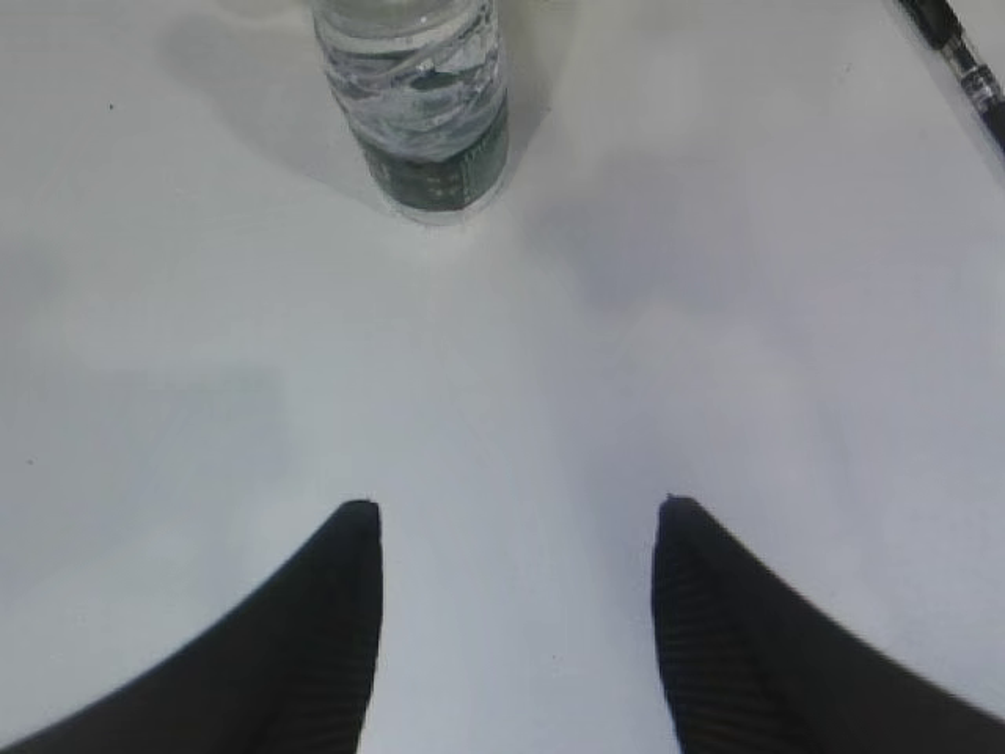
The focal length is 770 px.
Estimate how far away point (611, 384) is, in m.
0.329
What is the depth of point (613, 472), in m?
0.323
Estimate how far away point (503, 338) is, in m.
0.333
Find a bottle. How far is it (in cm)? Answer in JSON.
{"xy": [413, 66], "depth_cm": 21.8}
